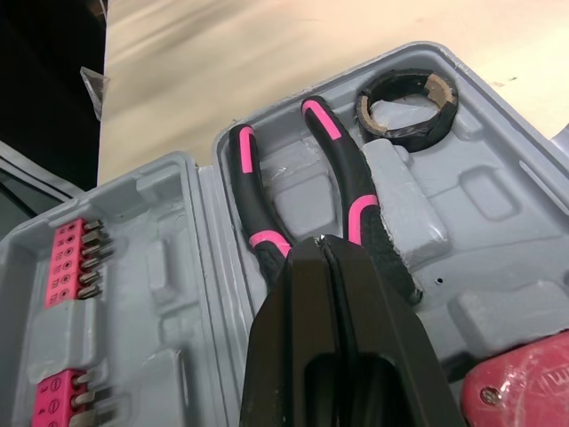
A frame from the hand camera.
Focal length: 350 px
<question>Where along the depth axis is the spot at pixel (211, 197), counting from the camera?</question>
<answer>Approximately 6.5 inches.</answer>
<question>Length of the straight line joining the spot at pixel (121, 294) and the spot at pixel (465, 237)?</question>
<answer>Approximately 5.8 inches.</answer>
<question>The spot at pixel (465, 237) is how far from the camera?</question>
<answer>Approximately 4.9 inches.</answer>
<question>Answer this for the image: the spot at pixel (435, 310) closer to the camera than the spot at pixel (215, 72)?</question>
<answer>Yes.</answer>
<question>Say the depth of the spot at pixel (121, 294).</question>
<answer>Approximately 6.3 inches.</answer>
